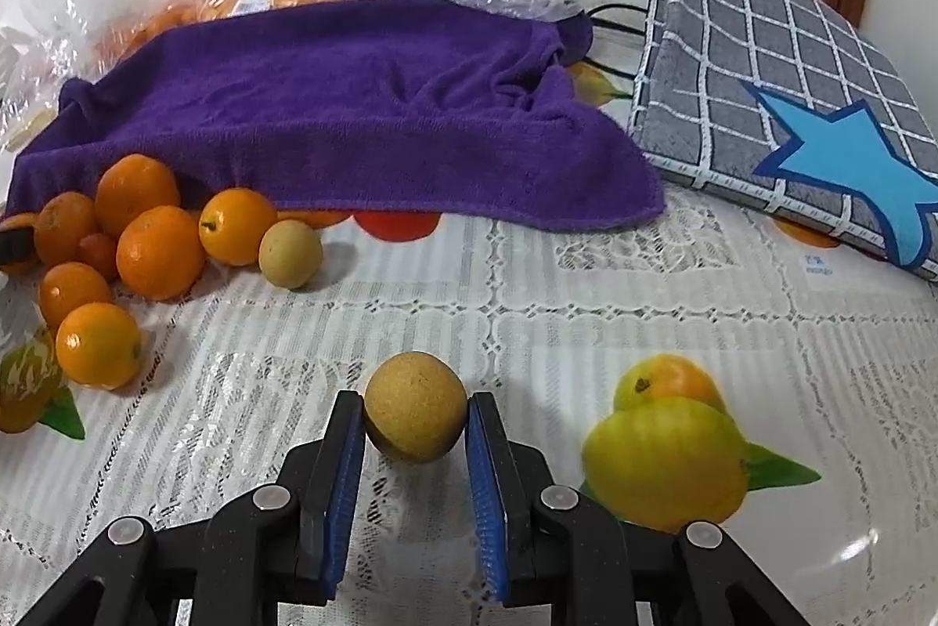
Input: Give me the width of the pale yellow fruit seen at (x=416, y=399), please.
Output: Around 0.024m
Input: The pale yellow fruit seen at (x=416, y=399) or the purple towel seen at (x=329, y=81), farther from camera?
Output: The purple towel
